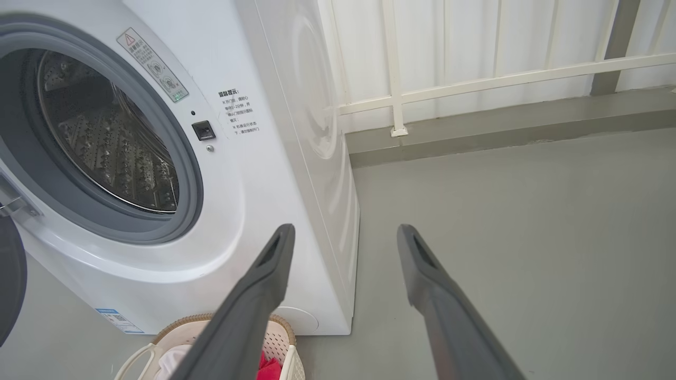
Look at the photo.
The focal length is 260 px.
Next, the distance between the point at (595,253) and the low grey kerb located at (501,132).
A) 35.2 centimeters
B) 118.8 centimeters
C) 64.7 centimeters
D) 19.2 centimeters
C
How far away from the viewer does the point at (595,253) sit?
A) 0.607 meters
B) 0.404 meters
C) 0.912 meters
A
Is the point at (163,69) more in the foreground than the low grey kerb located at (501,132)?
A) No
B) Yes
B
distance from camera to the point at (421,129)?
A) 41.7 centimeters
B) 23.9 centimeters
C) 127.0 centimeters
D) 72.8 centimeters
C
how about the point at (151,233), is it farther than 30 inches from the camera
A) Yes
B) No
B
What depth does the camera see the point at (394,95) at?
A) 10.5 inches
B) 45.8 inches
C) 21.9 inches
B
